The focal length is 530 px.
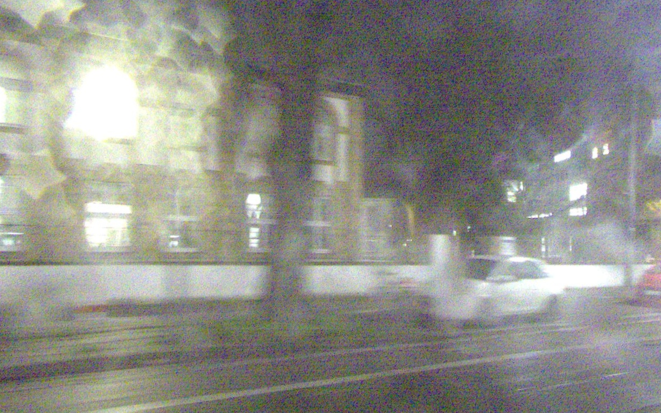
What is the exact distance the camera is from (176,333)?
8382 millimetres

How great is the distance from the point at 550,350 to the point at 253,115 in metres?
6.49

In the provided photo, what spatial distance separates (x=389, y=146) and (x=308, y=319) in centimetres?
2523

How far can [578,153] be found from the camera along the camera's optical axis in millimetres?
30660

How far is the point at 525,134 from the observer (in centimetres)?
3037

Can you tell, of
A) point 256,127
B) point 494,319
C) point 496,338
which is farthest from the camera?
point 494,319

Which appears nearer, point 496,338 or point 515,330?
point 496,338

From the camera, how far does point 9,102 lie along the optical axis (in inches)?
782

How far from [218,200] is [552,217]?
2183 cm

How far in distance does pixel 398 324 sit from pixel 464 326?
5.04 feet

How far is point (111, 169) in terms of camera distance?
58.1ft

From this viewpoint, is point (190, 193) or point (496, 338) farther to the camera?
point (190, 193)

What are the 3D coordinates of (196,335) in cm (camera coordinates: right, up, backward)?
(-222, -204, -869)

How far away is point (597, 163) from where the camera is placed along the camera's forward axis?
30.0m

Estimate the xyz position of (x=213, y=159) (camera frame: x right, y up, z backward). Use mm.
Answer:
(-4265, 1634, -19535)

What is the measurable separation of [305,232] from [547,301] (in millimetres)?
6257

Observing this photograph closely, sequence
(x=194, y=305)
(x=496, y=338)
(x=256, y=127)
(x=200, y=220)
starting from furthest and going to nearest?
(x=200, y=220)
(x=194, y=305)
(x=256, y=127)
(x=496, y=338)

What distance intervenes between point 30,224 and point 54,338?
9929 mm

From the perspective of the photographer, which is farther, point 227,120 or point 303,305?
point 227,120

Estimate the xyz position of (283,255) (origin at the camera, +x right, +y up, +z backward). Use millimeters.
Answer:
(-837, -843, -9401)

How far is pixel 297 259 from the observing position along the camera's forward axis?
31.4ft

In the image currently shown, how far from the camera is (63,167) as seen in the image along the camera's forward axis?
668 inches

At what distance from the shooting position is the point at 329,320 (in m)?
9.68
